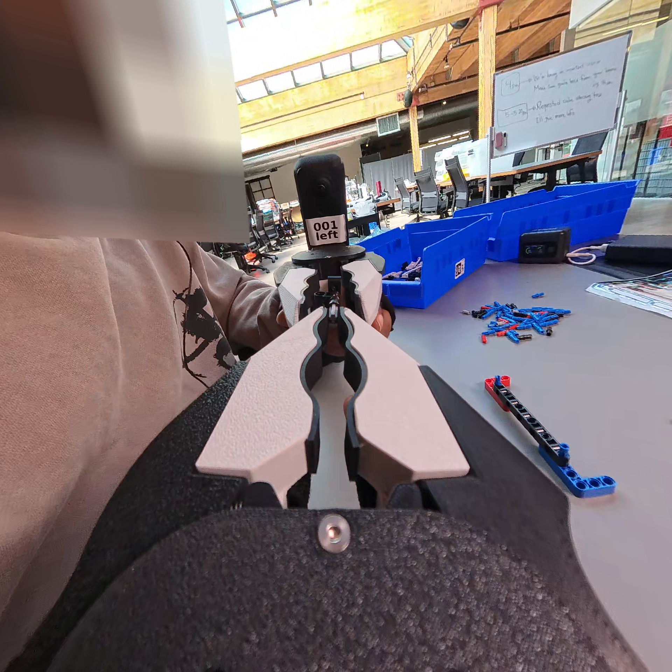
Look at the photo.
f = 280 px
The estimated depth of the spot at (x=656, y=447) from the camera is 192 millimetres.
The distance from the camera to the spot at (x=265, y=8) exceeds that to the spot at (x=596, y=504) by 4470 millimetres.
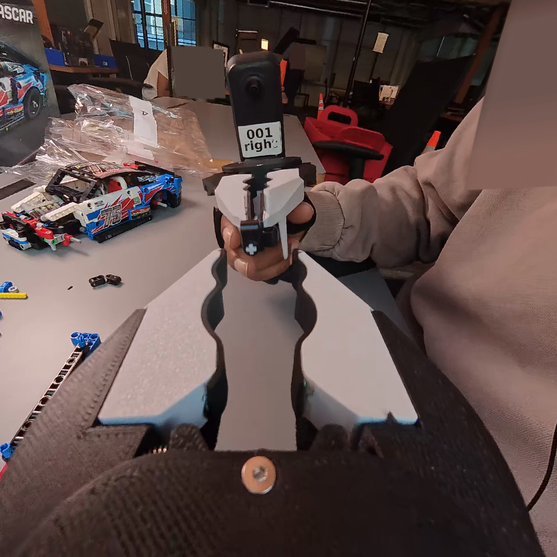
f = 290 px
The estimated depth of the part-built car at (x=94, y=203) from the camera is 355 millimetres.
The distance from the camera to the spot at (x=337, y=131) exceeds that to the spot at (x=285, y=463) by 1219 millimetres.
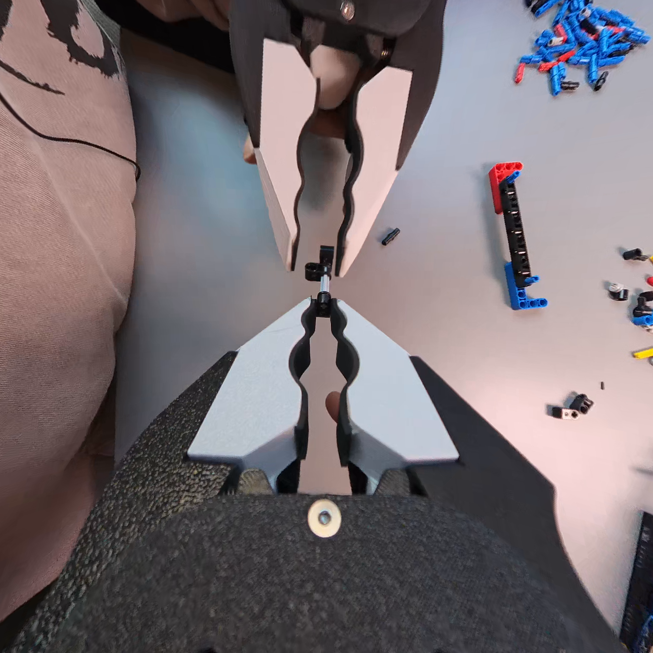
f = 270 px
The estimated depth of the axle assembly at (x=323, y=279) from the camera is 151 millimetres.
